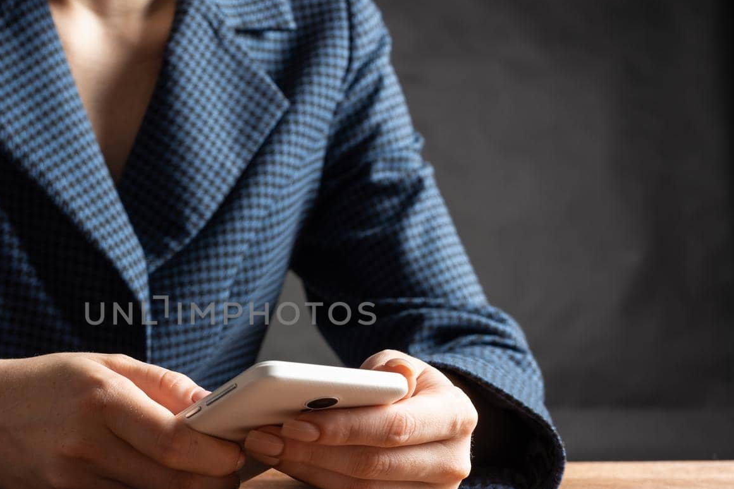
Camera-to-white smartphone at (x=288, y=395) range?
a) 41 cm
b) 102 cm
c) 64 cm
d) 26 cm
c
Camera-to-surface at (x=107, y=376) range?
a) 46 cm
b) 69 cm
b
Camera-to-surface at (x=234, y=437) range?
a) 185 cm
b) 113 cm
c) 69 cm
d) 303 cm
c
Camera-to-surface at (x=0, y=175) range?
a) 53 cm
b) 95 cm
b
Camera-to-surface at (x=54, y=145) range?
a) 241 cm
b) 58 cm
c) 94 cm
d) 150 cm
c
